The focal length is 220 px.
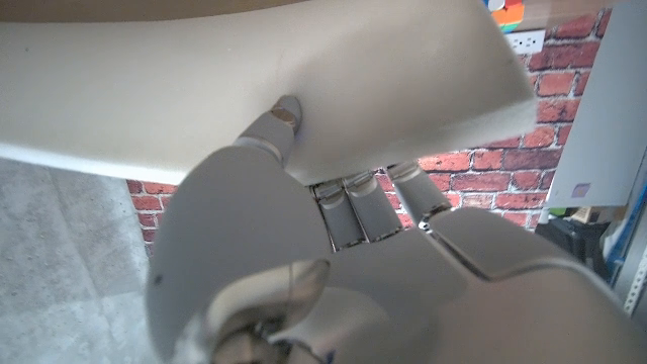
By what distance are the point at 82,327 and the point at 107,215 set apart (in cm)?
37.6

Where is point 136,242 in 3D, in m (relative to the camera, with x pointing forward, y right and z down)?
(1.001, -0.809, 0.223)

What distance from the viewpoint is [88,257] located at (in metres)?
0.85

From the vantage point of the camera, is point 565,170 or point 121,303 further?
point 121,303

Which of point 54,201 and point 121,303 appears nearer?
point 54,201

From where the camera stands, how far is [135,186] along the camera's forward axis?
2.955ft

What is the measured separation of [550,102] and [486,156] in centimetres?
20.6

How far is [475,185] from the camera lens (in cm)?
76.1

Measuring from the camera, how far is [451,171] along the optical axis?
29.73 inches

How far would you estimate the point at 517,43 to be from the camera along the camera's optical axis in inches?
22.11

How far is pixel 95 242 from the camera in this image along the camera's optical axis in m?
0.88

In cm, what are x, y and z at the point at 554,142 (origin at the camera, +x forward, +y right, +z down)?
(69.3, 73.0, -13.0)

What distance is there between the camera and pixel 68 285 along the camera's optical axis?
0.79 meters

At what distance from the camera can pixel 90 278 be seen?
0.85m

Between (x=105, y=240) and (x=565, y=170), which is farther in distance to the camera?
(x=105, y=240)

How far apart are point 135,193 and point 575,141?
1554 mm

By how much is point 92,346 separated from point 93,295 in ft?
0.56
